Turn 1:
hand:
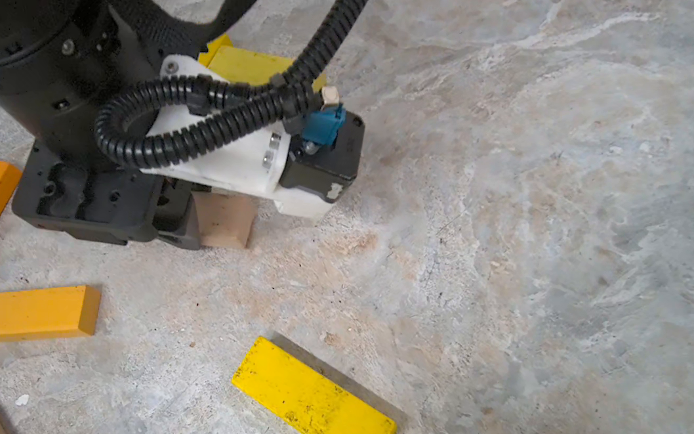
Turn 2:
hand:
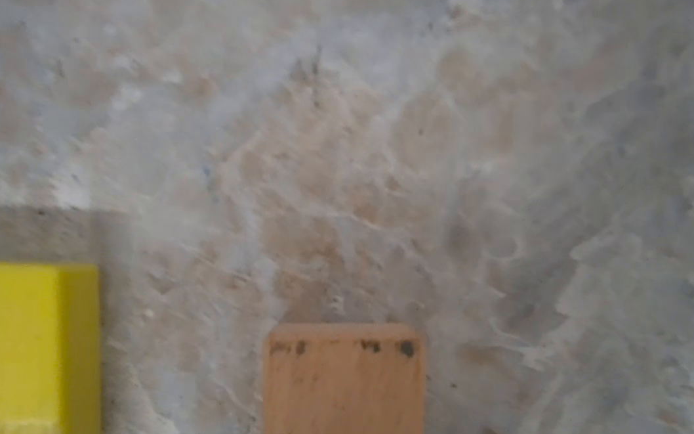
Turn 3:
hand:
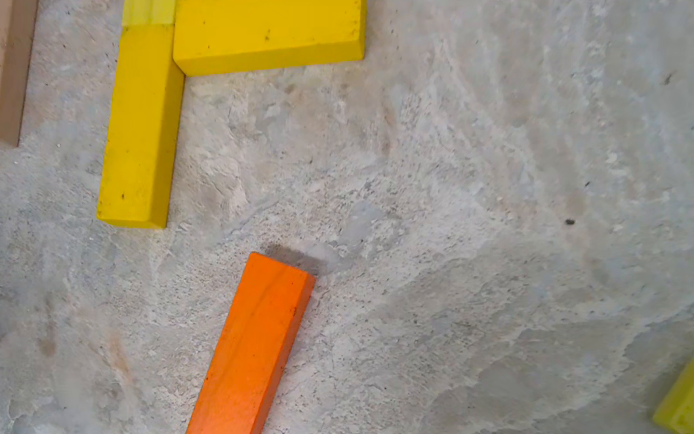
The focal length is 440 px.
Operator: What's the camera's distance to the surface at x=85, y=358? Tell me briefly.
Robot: Roughly 21.4 centimeters.
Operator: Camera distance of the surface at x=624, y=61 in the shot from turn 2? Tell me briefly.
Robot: Approximately 9.9 centimeters.
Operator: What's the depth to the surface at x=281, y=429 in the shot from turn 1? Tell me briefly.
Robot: The camera is 23.5 centimeters from the surface at x=281, y=429 in the shot from turn 1.
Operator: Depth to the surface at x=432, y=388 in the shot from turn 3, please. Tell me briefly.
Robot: Its depth is about 18.1 centimeters.
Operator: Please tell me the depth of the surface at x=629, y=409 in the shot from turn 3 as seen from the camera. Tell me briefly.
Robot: 16.5 centimeters.
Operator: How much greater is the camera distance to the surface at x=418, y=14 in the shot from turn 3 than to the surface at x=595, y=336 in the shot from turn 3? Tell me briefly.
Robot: Around 5.2 centimeters deeper.
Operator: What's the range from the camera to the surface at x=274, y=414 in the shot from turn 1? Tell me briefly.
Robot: Roughly 23.9 centimeters from the viewpoint.
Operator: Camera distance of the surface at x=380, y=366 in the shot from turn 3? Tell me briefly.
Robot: It's 18.7 centimeters away.
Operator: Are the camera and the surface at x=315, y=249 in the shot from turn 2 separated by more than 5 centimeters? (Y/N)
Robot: Y
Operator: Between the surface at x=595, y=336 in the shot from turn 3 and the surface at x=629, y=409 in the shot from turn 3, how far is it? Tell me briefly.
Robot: I get 2.8 centimeters.
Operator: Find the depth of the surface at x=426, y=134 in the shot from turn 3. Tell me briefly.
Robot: Maybe 20.9 centimeters.
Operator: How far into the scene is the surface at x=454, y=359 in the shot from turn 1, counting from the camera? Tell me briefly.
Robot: About 23.9 centimeters from the camera.
